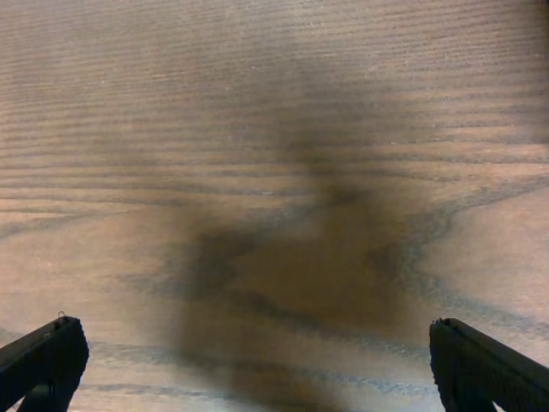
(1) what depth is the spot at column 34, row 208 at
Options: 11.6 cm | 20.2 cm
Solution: 20.2 cm
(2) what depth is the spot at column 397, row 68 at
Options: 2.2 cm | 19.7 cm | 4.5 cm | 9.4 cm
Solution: 19.7 cm
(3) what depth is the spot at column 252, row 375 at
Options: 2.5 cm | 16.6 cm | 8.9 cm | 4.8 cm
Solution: 16.6 cm
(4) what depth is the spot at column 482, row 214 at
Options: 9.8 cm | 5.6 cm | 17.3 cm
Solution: 17.3 cm
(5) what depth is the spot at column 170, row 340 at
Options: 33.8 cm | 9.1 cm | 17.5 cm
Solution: 17.5 cm
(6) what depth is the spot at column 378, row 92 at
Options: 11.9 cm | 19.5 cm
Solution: 19.5 cm
